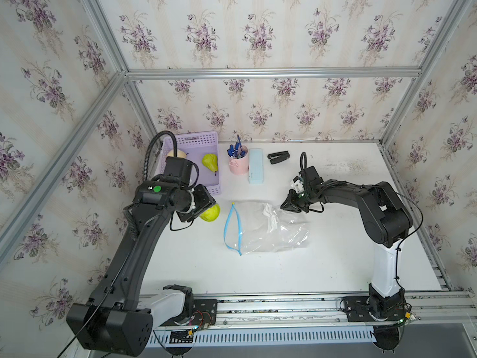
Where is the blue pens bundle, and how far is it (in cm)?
(237, 151), 107.6 cm
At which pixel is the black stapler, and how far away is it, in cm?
(278, 156), 113.9 cm
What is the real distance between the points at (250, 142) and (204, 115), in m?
0.275
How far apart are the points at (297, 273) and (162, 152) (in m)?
0.769
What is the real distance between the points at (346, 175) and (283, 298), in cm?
60.6
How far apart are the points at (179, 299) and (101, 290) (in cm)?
29.0
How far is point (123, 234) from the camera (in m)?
0.961
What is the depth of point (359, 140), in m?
1.282
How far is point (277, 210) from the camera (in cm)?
97.9
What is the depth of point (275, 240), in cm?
84.8
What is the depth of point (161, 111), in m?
1.122
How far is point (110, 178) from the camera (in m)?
0.898
